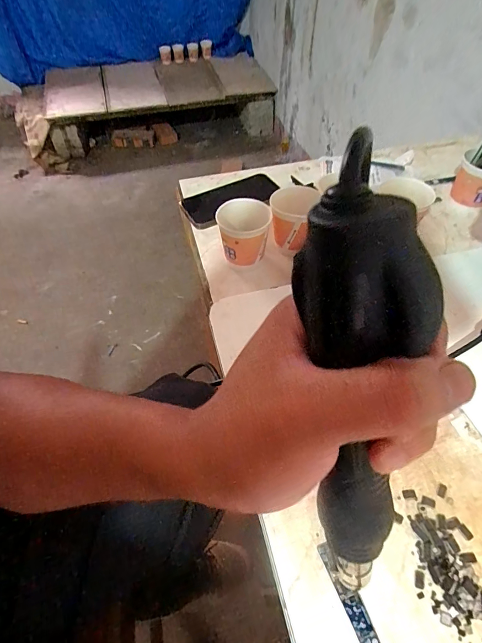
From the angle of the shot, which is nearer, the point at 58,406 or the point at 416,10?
the point at 58,406

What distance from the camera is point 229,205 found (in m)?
0.473

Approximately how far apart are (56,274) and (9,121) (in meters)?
1.238

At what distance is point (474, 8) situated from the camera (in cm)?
82.9

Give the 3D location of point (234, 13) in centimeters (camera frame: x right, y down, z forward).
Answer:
(-3.6, -175.0, 208.0)

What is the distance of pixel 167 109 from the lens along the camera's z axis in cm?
192.0

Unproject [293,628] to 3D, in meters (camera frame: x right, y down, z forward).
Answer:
(0.036, 0.214, 0.255)

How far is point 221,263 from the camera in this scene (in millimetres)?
500

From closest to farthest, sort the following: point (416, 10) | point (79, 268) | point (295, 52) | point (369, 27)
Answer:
point (416, 10) < point (369, 27) < point (79, 268) < point (295, 52)

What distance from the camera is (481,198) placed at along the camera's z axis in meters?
0.535

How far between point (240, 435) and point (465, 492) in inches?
10.32

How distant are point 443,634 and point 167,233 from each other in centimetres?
158.9

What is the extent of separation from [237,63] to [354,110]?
3.707 ft

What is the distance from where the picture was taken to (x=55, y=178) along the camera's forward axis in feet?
6.113

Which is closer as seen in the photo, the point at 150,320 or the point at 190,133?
the point at 150,320

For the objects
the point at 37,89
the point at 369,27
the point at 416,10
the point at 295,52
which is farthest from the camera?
the point at 37,89

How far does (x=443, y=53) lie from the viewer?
0.935 meters

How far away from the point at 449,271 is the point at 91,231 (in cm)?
155.3

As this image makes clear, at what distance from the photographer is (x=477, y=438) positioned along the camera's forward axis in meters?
0.329

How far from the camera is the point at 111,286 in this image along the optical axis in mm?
1448

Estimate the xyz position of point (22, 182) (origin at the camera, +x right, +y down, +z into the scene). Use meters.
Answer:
(-1.096, -0.700, 1.839)

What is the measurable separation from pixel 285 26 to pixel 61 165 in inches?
52.28

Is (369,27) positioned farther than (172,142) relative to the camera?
No
